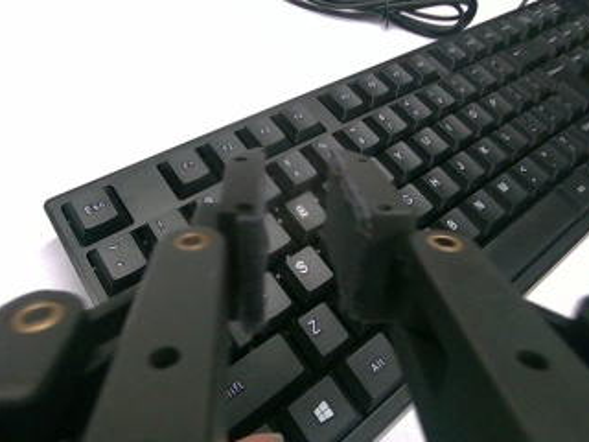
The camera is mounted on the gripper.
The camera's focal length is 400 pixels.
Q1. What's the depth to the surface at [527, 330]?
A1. 5.7 cm

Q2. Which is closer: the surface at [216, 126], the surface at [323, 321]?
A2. the surface at [323, 321]

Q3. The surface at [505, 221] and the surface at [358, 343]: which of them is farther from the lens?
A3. the surface at [505, 221]

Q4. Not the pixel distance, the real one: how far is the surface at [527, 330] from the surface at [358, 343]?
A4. 8.5 cm

